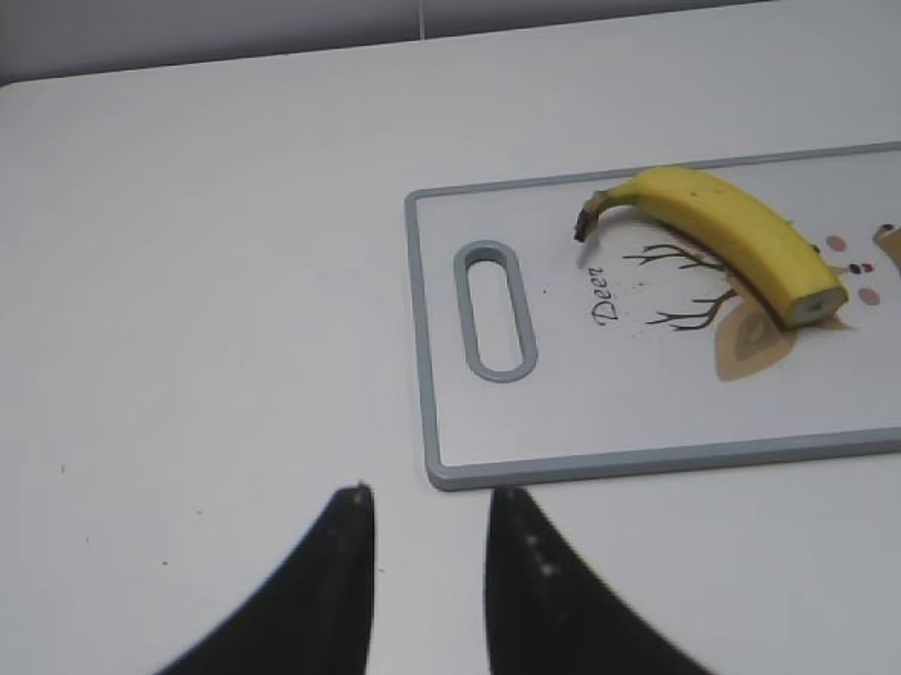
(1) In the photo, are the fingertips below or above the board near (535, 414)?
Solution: below
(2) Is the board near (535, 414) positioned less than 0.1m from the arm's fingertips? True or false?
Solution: false
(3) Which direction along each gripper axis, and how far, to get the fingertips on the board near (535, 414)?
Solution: right by 0.059m, down by 0.100m, forward by 0.254m
